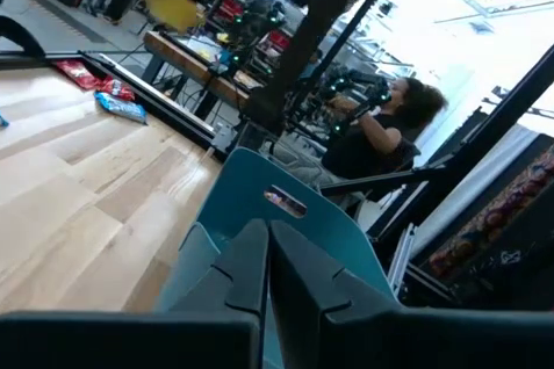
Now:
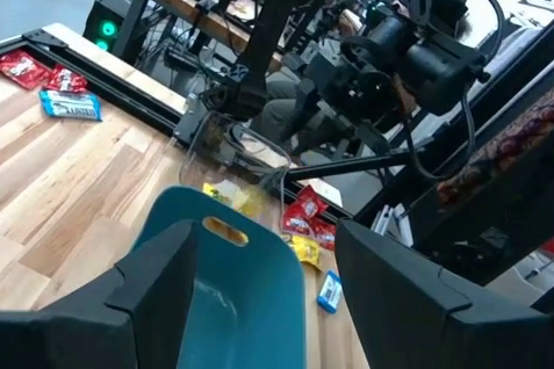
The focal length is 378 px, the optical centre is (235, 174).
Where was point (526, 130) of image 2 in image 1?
[510, 203]
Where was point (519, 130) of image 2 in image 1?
[503, 203]
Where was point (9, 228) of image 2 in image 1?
[83, 178]
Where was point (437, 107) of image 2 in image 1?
moved
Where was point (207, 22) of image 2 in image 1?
[217, 84]
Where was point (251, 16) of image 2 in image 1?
[254, 85]
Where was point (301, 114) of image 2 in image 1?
moved
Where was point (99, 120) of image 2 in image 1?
[145, 123]
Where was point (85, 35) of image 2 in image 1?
hidden
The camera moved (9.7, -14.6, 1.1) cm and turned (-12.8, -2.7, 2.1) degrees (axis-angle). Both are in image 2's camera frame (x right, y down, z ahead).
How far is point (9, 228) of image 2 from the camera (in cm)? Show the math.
In image 1: (83, 178)
Lens distortion: small
With the camera's turn undone = (83, 178) rotated by (12.8, 2.7, -2.1) degrees = (99, 98)
Disparity in y = 98 - 228 = -130 px
Pixels from centre = 98 - 174 = -76 px
Depth = (focal length * move down - pixels from centre * move ahead) / disparity = (378 * (-14.6) - (-76) * 1.1) / (-130) = (-5518.8 - (-83.6)) / (-130) = -5435.2 / (-130) = 41.8 cm
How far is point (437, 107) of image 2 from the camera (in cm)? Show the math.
In image 1: it moved, so can't triangulate
Depth by eye ≈ 41.8 cm
